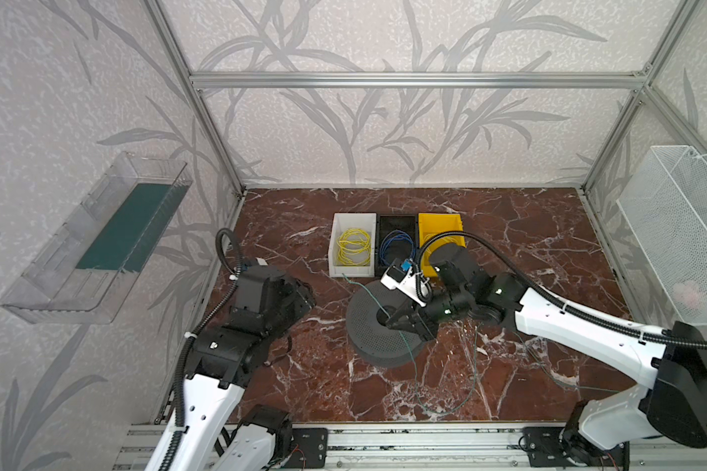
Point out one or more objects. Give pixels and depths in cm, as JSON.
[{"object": "aluminium base rail", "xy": [352, 449], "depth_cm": 76.5}]
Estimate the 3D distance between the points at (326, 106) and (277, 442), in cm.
82.1
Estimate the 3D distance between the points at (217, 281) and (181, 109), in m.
0.47
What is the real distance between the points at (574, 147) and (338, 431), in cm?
104.1
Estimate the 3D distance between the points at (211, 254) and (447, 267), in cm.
82.9
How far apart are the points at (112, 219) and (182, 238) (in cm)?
25.1
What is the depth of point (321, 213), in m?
1.17
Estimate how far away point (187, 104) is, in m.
0.99
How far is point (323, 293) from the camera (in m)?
0.99
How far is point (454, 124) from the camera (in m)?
1.10
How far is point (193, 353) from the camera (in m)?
0.47
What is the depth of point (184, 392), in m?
0.45
